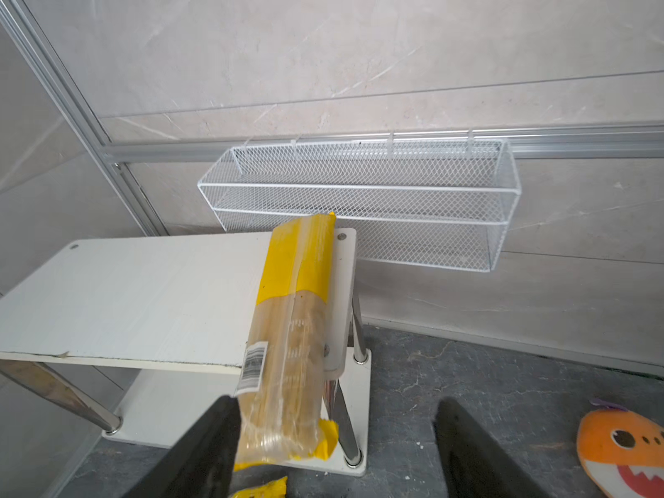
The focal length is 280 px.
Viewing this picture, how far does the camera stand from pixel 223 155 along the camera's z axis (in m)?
0.458

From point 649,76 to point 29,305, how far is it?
776 mm

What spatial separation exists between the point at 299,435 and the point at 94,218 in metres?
0.680

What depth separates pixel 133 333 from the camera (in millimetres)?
312

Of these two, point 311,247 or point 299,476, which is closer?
point 311,247

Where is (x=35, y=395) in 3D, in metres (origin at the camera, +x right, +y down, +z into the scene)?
(-0.578, 0.267, 0.554)

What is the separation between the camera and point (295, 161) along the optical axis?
46.0cm

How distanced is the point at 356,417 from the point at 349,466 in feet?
0.216

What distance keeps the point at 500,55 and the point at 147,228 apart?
0.779m

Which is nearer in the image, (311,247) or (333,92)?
(311,247)

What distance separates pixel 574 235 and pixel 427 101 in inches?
12.20

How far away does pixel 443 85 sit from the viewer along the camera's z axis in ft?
1.157

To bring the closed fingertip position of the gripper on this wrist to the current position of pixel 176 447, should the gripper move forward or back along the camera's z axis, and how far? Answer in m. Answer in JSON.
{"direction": "back", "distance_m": 0.025}

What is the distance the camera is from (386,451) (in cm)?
49.0

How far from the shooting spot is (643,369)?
0.524 m

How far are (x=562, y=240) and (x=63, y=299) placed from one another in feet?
2.410

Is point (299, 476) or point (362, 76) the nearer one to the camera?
point (362, 76)

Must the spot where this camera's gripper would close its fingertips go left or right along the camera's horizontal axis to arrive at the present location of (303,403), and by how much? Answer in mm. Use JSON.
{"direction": "left", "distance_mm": 21}

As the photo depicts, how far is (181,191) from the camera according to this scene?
2.030 ft

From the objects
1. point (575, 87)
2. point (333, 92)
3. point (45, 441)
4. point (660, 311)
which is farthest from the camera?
point (45, 441)

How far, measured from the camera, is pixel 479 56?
1.064 feet

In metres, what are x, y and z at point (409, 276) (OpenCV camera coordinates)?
(0.165, 0.055, 0.593)

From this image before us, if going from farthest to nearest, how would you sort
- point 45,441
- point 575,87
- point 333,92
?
point 45,441
point 333,92
point 575,87

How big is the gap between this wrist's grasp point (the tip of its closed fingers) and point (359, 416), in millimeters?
441

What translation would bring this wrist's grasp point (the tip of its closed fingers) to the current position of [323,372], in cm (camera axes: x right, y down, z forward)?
(-0.8, 4.2, 12.9)

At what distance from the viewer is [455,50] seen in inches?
12.94

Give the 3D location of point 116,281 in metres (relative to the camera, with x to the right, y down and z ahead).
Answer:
(-0.293, 0.041, 0.385)
